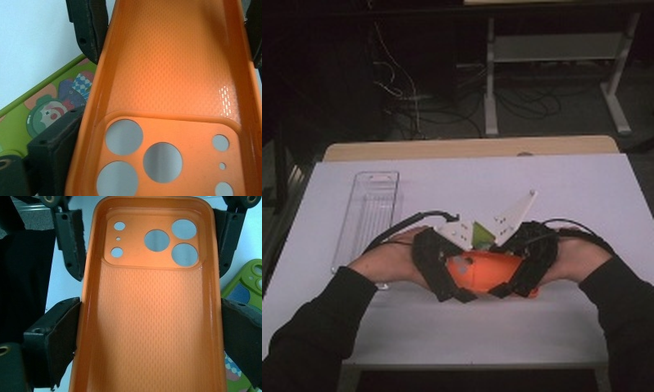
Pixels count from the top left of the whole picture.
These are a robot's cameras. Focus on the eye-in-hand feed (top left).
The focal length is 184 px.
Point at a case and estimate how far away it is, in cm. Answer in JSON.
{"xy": [169, 84], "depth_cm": 9.1}
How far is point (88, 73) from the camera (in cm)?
18.6
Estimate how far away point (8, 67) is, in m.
0.194
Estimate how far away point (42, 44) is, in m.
0.207
